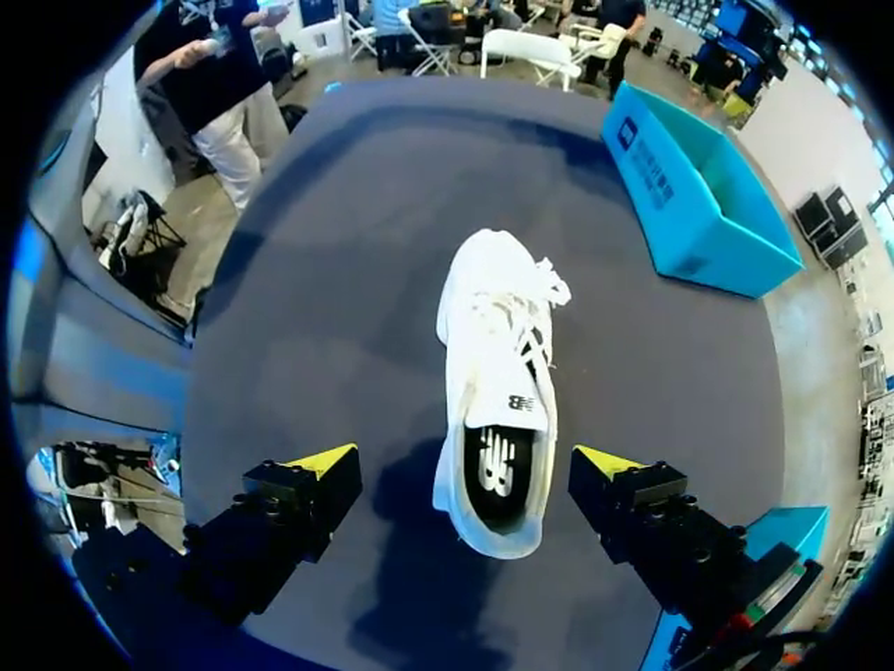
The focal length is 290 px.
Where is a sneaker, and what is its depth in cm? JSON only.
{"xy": [496, 351], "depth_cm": 19.4}
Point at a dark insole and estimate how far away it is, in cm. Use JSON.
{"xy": [502, 477], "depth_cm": 18.1}
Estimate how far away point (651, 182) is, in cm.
32.5
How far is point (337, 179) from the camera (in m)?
0.367
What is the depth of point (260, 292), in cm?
30.4
